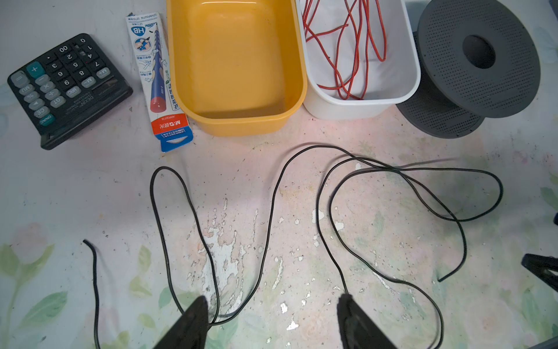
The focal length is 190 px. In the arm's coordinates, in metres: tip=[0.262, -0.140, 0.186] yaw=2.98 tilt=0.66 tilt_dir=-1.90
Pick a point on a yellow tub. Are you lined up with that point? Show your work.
Yellow tub: at (239, 68)
Spot straight below the gripper: (251, 256)
Gap right in the picture ≈ -0.026 m
Gap up in the picture ≈ 0.268 m
Picture right, in the arm's axes = (cos(yaw), sin(yaw)) = (cos(2.98), sin(2.98)) = (-0.987, 0.161)
Picture up, in the arm's axes = (-sin(yaw), cos(yaw)) = (-0.161, -0.987)
Move = gap right · picture right + gap up · picture up = -0.026 · (-0.987, 0.161) + 0.268 · (-0.161, -0.987) = (-0.017, -0.269) m
Target = tip + move = (0.262, -0.140) + (-0.017, -0.269) = (0.245, -0.409) m
Distance to move = √((-0.017)² + (-0.269)²) = 0.270 m
Lined up (within 0.02 m)? 0.270 ≥ 0.02, so no
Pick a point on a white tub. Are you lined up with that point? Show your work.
White tub: at (394, 75)
Spot straight below the gripper: (251, 256)
Gap right in the picture ≈ 0.214 m
Gap up in the picture ≈ 0.253 m
Picture right, in the arm's axes = (cos(yaw), sin(yaw)) = (cos(2.98), sin(2.98)) = (-0.987, 0.161)
Picture up, in the arm's axes = (-sin(yaw), cos(yaw)) = (-0.161, -0.987)
Move = gap right · picture right + gap up · picture up = 0.214 · (-0.987, 0.161) + 0.253 · (-0.161, -0.987) = (-0.252, -0.215) m
Target = tip + move = (0.262, -0.140) + (-0.252, -0.215) = (0.010, -0.355) m
Distance to move = √((-0.252)² + (-0.215)²) = 0.331 m
Lined up (within 0.02 m)? 0.331 ≥ 0.02, so no
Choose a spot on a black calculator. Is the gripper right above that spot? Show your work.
Black calculator: at (68, 86)
Spot straight below the gripper: (251, 256)
Gap right in the picture ≈ -0.243 m
Gap up in the picture ≈ 0.208 m
Picture right, in the arm's axes = (cos(yaw), sin(yaw)) = (cos(2.98), sin(2.98)) = (-0.987, 0.161)
Picture up, in the arm's axes = (-sin(yaw), cos(yaw)) = (-0.161, -0.987)
Move = gap right · picture right + gap up · picture up = -0.243 · (-0.987, 0.161) + 0.208 · (-0.161, -0.987) = (0.206, -0.244) m
Target = tip + move = (0.262, -0.140) + (0.206, -0.244) = (0.468, -0.384) m
Distance to move = √(0.206² + (-0.244)²) = 0.319 m
Lined up (within 0.02 m)? 0.319 ≥ 0.02, so no
